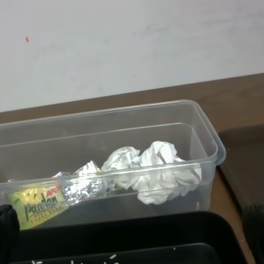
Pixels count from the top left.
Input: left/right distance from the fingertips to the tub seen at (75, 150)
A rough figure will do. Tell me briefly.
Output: 8 centimeters left, roughly.
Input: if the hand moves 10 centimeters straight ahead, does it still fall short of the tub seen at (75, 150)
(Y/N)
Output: Y
